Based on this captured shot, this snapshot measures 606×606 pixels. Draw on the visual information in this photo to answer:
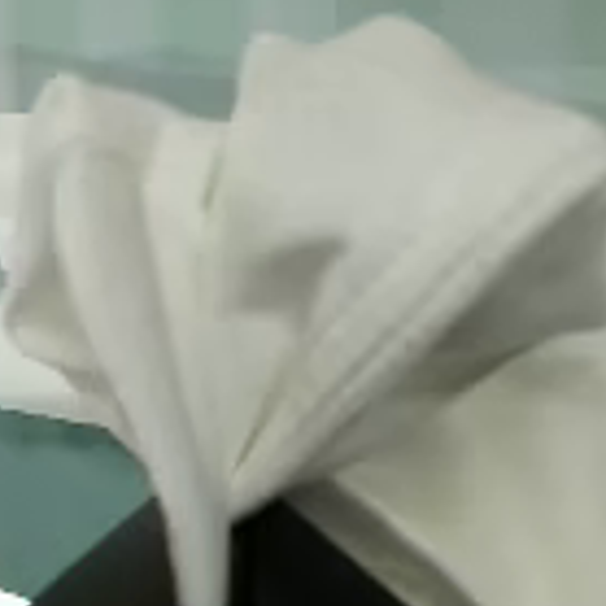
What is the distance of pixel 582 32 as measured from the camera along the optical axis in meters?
0.323

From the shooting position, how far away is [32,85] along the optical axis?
17.20 inches

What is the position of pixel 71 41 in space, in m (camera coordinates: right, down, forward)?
(-0.099, -0.113, 0.424)

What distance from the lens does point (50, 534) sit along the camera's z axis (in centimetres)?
46.8

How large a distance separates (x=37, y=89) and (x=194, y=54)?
0.281ft

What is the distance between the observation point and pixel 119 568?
5.72 inches

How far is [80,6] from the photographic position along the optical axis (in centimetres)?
41.9

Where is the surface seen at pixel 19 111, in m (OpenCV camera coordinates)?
(-0.127, -0.087, 0.442)

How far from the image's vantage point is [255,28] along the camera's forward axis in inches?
14.96

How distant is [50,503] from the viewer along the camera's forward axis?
465 mm

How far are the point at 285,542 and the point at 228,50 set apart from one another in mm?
267

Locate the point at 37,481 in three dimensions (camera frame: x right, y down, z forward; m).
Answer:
(-0.127, 0.086, 0.468)

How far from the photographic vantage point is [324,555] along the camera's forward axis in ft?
0.503

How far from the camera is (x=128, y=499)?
44.2 centimetres
